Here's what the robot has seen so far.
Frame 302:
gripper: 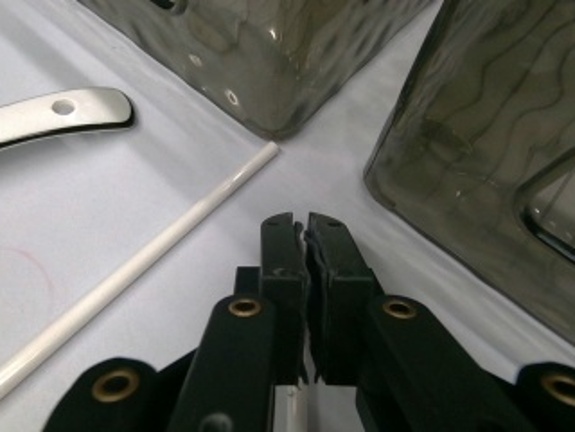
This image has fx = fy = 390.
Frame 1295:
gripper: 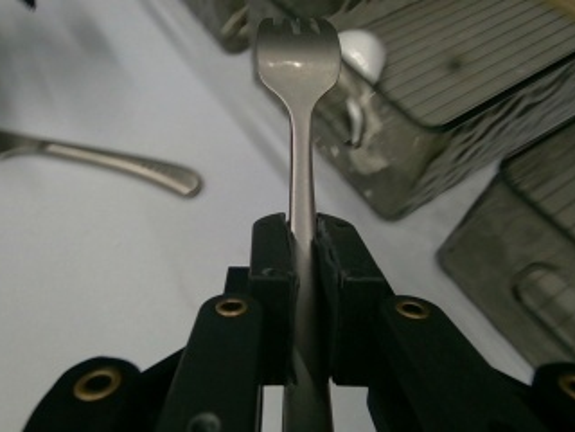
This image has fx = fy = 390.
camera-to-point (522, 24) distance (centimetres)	31.6
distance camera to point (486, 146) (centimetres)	21.3
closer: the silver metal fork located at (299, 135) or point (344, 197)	silver metal fork located at (299, 135)
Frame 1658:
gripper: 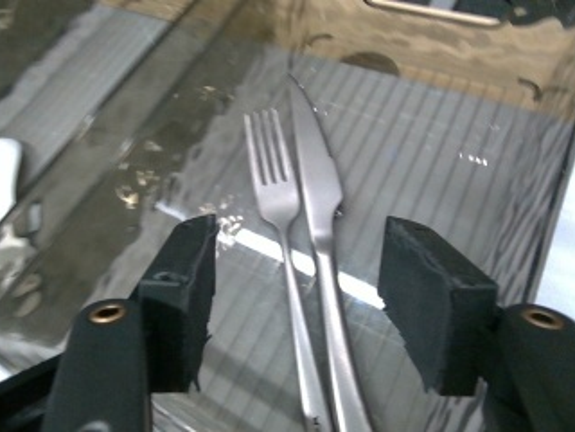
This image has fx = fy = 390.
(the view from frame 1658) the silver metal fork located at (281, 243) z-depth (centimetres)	21.0
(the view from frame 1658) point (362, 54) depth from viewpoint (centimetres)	26.8
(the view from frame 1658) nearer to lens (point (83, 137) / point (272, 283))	point (83, 137)
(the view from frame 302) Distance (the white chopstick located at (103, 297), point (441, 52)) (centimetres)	10.0
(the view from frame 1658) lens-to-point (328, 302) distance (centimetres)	19.2
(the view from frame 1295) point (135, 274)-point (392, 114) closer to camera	point (392, 114)
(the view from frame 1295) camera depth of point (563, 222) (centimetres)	22.5
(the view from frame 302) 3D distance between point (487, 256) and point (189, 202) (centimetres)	8.4
